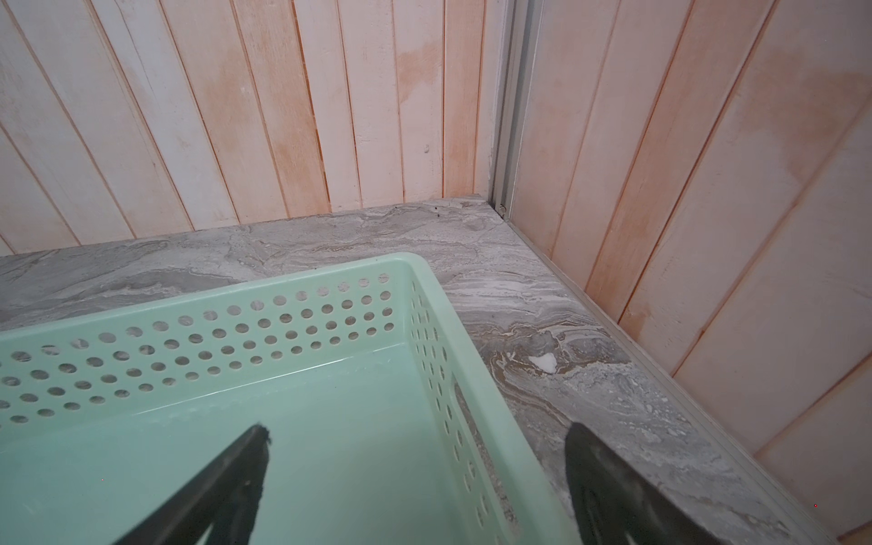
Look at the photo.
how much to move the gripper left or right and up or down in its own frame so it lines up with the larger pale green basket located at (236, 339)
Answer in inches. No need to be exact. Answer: Left 5 inches, then down 2 inches
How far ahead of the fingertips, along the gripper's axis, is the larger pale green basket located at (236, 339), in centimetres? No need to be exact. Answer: 12 centimetres
